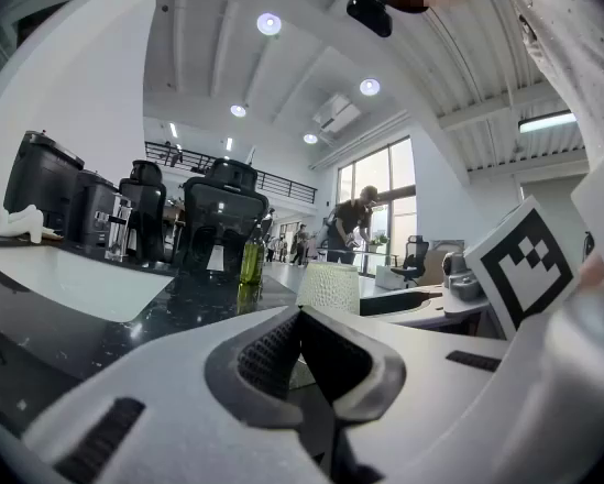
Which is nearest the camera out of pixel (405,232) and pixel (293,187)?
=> pixel (405,232)
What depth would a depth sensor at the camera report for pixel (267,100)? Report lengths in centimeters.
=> 395 cm
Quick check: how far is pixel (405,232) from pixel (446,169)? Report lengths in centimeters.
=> 168 cm
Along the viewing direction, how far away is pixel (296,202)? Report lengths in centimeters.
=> 571 cm
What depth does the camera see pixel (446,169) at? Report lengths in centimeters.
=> 230 cm
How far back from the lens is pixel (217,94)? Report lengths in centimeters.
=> 363 cm
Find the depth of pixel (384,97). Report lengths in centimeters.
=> 321 cm
